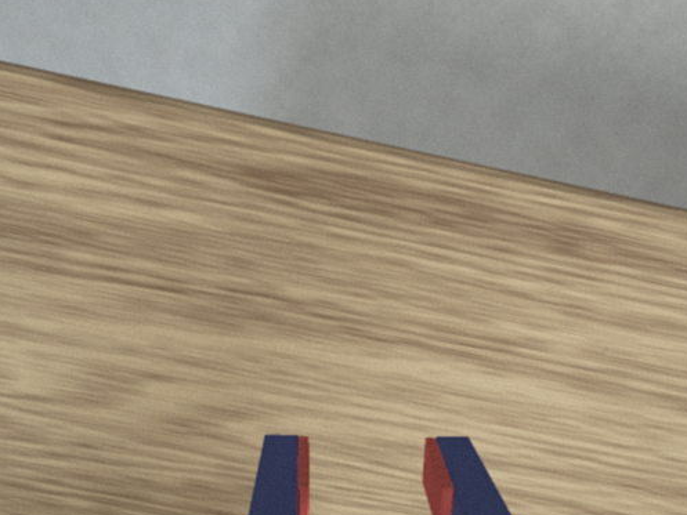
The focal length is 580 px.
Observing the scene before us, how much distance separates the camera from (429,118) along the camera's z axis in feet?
3.548

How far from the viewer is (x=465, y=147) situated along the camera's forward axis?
1100mm

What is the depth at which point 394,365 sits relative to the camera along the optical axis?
0.668 feet

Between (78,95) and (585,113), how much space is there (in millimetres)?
1089

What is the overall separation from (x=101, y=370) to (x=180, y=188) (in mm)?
71

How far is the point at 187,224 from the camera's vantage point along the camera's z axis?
0.186m

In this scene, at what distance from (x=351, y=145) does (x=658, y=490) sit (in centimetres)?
17.0

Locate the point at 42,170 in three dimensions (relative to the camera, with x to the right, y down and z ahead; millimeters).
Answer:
(-96, -28, 178)

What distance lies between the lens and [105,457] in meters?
0.206

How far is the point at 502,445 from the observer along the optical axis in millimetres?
214

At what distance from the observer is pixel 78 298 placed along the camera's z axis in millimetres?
190

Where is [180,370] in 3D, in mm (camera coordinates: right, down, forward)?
(-57, 39, 199)

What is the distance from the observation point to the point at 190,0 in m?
1.000

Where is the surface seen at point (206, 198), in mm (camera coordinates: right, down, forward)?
(-44, -19, 184)

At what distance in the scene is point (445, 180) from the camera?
18.7 cm

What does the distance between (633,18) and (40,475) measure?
1177 mm
